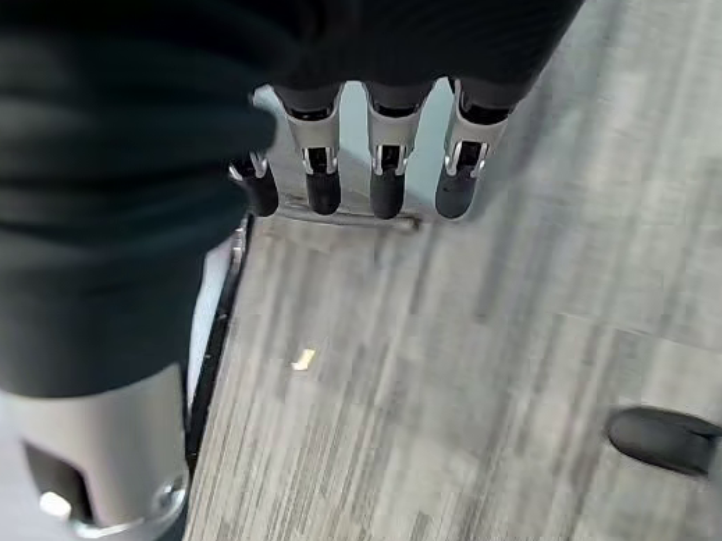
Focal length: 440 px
* **the spot at pixel (313, 13) depth:** 6.6 centimeters.
* **nearest to cam (the spot at pixel (629, 206)|the spot at pixel (131, 458)):** The spot at pixel (131, 458).
* **deeper of the spot at pixel (717, 60) and the spot at pixel (221, 128):** The spot at pixel (717, 60).
